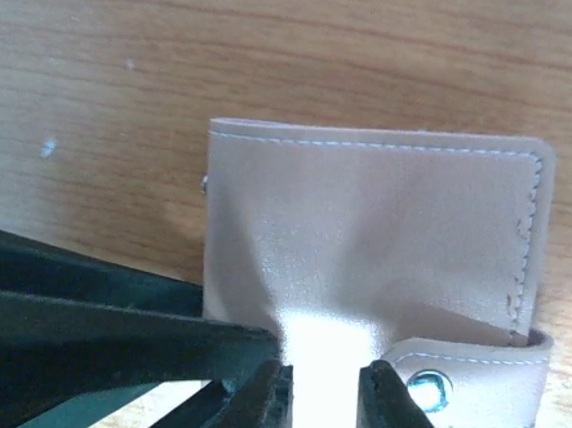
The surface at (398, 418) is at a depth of 6.8 centimetres.
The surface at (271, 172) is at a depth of 11.1 centimetres.
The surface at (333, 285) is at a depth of 11.3 centimetres.
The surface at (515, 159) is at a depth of 10.1 centimetres.
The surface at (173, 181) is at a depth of 13.7 centimetres.
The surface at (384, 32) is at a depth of 11.7 centimetres.
